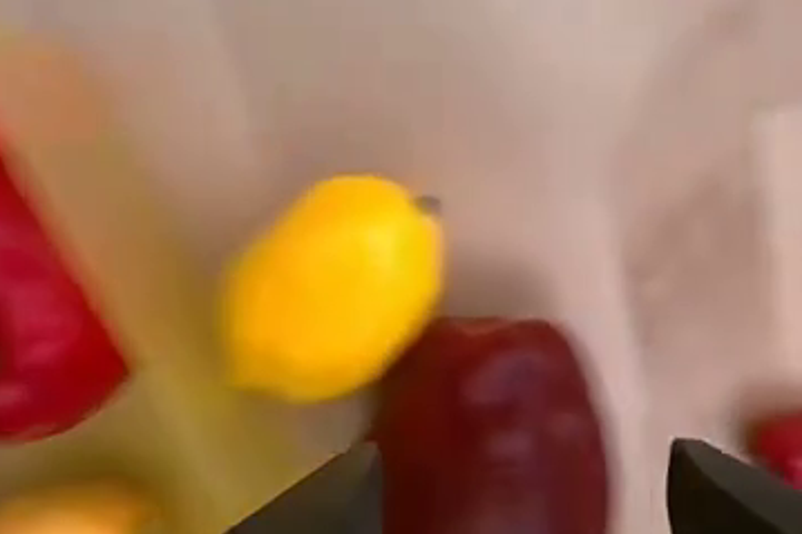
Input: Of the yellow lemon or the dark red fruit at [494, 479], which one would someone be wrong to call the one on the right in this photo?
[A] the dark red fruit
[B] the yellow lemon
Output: B
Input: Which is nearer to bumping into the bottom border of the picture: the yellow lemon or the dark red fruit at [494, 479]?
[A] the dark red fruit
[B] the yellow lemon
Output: A
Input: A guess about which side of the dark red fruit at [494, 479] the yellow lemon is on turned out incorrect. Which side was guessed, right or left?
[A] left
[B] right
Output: B
